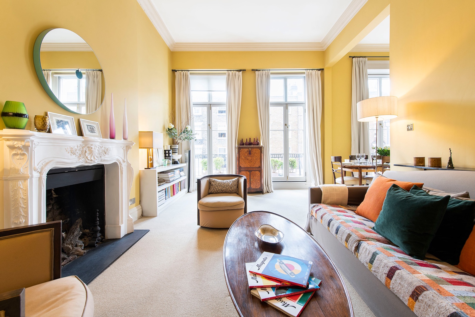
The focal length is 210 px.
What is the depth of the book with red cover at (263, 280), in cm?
98.9
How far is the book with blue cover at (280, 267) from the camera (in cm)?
108.4
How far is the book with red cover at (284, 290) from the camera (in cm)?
93.4
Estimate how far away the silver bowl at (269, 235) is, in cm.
152.6
